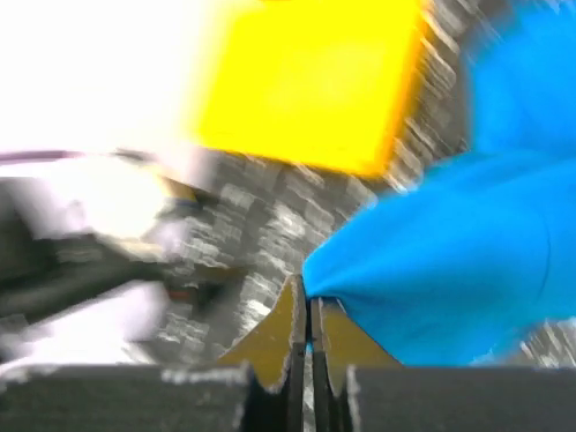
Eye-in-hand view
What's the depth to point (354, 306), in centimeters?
It's 14.6 cm away.
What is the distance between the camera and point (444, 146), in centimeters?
Somewhere near 54.9 cm.
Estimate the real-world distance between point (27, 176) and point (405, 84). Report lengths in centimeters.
It comes to 55.5 cm.
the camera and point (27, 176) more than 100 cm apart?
no
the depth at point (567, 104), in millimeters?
Roughly 464 mm from the viewpoint.
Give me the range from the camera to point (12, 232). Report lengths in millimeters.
321 mm from the camera.
